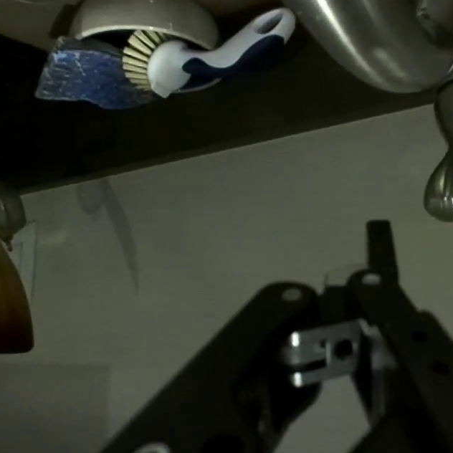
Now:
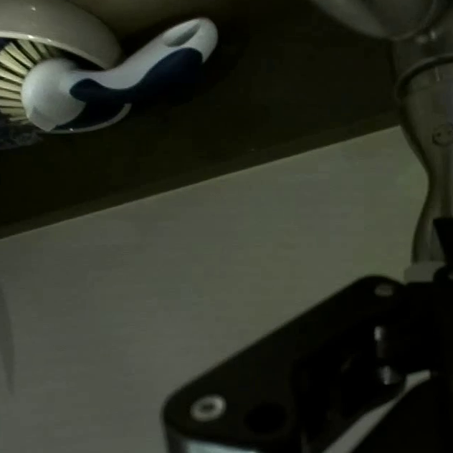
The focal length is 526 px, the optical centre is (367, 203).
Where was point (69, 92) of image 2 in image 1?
[181, 67]
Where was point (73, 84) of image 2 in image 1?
[184, 61]
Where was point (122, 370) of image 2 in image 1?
[221, 280]
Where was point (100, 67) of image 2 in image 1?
[205, 48]
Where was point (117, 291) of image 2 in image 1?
[214, 221]
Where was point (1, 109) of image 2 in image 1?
[131, 79]
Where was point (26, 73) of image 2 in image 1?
[150, 53]
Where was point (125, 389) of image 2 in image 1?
[223, 295]
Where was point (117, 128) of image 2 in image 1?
[211, 89]
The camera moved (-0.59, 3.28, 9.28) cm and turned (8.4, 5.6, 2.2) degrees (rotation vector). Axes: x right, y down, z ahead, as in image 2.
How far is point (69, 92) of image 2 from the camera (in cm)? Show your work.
Match in image 1: (181, 67)
Lens distortion: small
With the camera's turn undone = (181, 67) rotated by (-8.4, -5.6, -2.2) degrees = (123, 151)
Disparity in y = 151 - 92 = 59 px
Pixels from centre = 151 - 203 = -52 px
Depth = (focal length · move down - pixels from centre · move ahead) / disparity = (526 · 3.28 - (-52) · 9.28) / 59 = (1725.28 - (-482.56)) / 59 = 2207.84 / 59 = 37.4 cm
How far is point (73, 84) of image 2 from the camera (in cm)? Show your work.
Match in image 1: (184, 61)
Lens distortion: small
With the camera's turn undone = (184, 61) rotated by (-8.4, -5.6, -2.2) degrees = (126, 145)
Disparity in y = 145 - 84 = 61 px
Pixels from centre = 145 - 203 = -58 px
Depth = (focal length · move down - pixels from centre · move ahead) / disparity = (526 · 3.28 - (-58) · 9.28) / 61 = (1725.28 - (-538.24)) / 61 = 2263.52 / 61 = 37.1 cm
